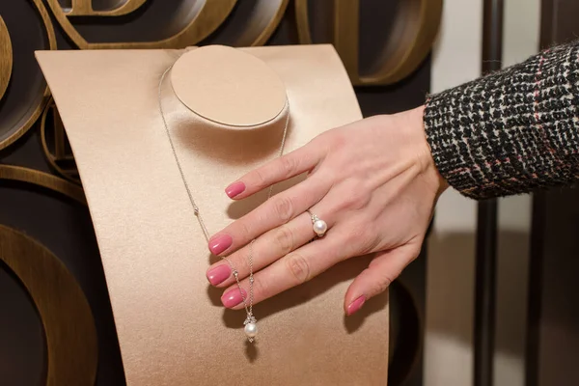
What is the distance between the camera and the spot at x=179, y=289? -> 65.5 centimeters
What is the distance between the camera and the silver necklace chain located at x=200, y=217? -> 67.7 centimeters
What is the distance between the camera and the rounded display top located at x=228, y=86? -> 71.3 centimeters
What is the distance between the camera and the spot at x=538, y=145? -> 69.7 centimeters
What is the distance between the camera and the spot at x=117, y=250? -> 64.6 centimeters
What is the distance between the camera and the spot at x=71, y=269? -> 82.5 centimeters
